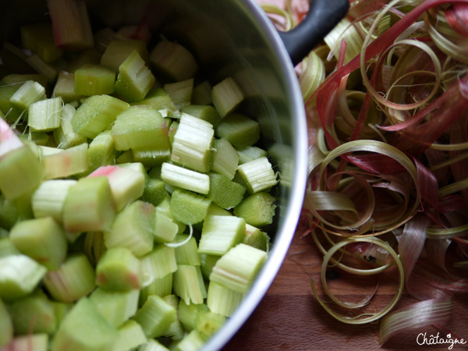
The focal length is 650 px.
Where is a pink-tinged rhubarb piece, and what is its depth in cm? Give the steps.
Location: (122, 184)
Edge pixels: (99, 167), (140, 196)
Apparent size = sqrt((140 - 99)^2 + (196 - 167)^2) = 50 px
Physical size: about 2.0 cm
Depth = focal length * physical size / apparent size = 650 * 2.0 / 50 = 26.0 cm
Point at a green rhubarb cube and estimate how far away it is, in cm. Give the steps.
Location: (140, 129)
Edge pixels: (112, 127), (167, 131)
Apparent size = sqrt((167 - 112)^2 + (131 - 127)^2) = 55 px
Physical size: about 2.4 cm
Depth = focal length * physical size / apparent size = 650 * 2.4 / 55 = 28.4 cm
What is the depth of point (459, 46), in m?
0.283
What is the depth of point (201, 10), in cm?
29.5
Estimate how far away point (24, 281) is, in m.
0.238
